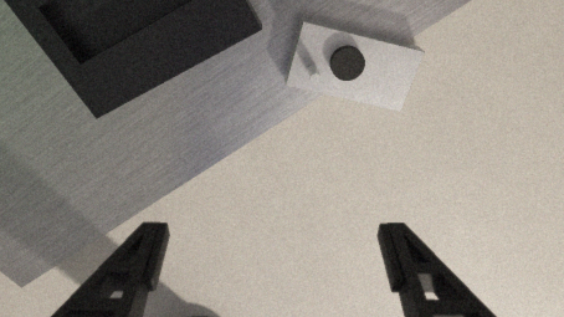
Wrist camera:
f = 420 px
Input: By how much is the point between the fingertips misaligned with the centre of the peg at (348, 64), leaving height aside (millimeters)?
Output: 58
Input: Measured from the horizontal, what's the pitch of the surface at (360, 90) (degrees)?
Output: 0
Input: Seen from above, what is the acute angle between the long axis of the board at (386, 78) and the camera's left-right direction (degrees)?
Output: 15
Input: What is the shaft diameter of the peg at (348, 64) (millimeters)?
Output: 25
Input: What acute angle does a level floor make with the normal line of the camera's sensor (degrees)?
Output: 60
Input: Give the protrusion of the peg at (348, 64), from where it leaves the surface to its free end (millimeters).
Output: 7
